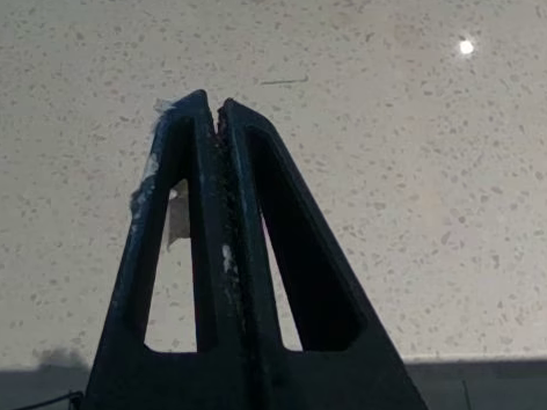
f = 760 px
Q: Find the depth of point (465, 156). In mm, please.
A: 404 mm, roughly.
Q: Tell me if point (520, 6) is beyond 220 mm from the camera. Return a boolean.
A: true
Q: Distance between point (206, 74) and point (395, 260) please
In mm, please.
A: 138 mm
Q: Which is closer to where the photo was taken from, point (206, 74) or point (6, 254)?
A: Closer: point (6, 254)
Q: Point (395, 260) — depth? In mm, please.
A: The depth is 372 mm.
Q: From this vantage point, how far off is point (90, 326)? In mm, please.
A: 337 mm or so.
